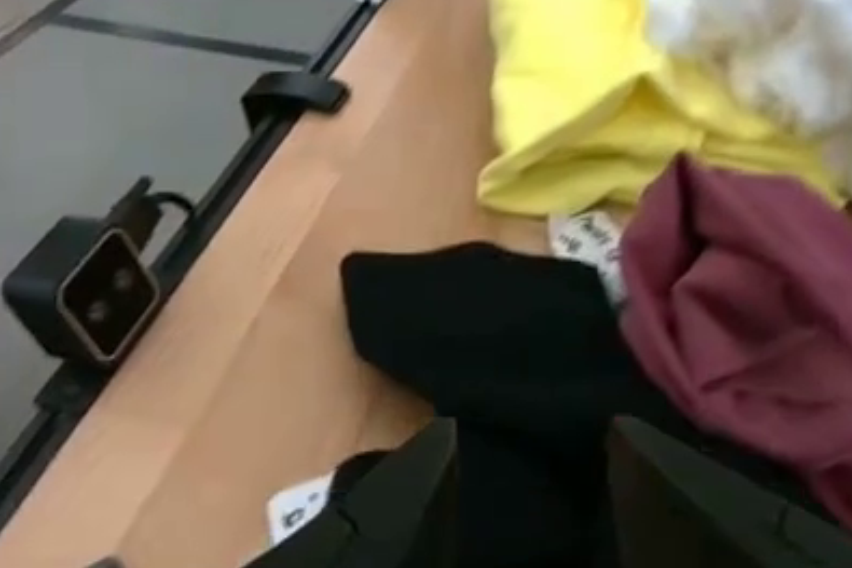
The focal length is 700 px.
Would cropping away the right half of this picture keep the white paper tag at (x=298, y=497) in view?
Yes.

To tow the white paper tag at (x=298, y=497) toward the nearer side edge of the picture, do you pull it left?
Yes.

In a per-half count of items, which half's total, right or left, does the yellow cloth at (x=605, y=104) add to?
Right.

